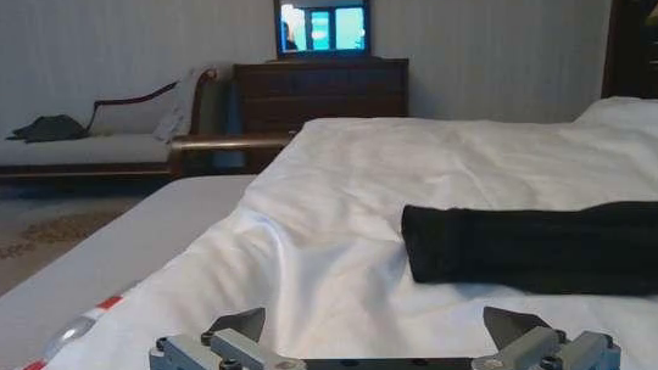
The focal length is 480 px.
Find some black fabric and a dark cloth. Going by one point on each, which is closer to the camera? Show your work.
Black fabric: pixel (633, 248), depth ≈ 47.3 cm
Dark cloth: pixel (48, 128), depth ≈ 336.1 cm
Comparison: 47.3 < 336.1
Answer: black fabric
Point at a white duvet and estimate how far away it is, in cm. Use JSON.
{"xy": [311, 248], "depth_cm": 53.4}
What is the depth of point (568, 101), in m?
3.675
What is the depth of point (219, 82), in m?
3.050
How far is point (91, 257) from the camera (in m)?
1.026
